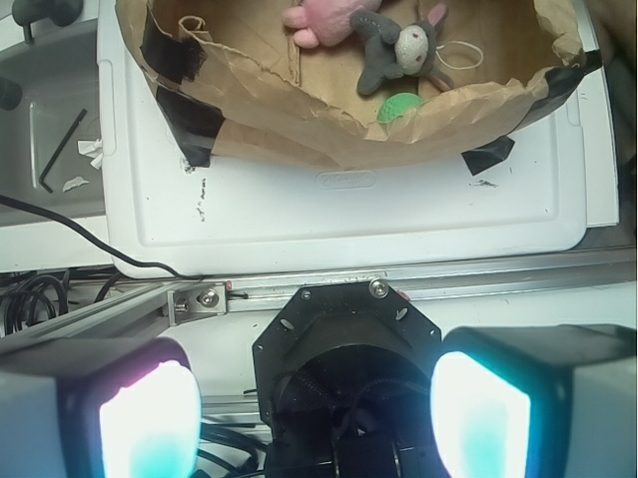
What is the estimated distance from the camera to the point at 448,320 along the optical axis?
275 millimetres

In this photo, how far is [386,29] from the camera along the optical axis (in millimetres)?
249

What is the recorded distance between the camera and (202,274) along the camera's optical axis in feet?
0.911

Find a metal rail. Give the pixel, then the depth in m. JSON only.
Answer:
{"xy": [417, 284], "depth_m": 0.275}

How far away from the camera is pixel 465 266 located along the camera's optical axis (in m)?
0.276

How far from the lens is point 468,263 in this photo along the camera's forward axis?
276 millimetres

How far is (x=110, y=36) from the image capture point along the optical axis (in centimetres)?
28.0

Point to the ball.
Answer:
(398, 107)

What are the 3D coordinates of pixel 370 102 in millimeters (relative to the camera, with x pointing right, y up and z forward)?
(43, 113, 274)

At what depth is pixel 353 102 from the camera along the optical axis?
0.275 meters

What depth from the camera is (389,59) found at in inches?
10.16

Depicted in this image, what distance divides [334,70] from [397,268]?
17.5 centimetres

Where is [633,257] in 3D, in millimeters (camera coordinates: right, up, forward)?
(279, -16, 274)
